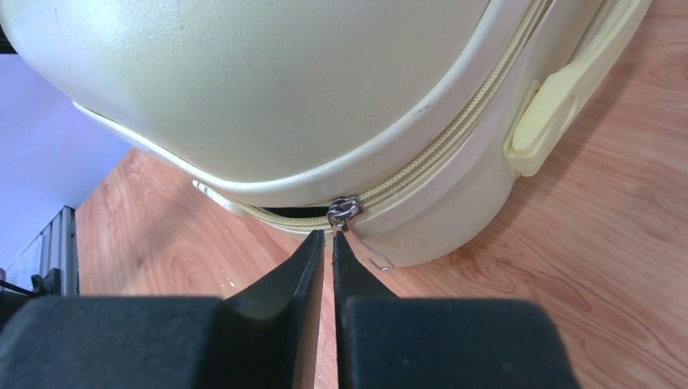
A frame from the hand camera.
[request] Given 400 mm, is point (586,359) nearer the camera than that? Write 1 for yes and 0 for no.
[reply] 1
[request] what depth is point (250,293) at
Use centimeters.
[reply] ~8.0 cm
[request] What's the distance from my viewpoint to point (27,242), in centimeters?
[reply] ~73.6 cm
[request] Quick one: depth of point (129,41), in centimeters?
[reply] ~9.4 cm
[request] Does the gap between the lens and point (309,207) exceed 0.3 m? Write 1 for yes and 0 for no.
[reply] 0
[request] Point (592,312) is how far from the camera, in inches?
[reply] ~7.2 in
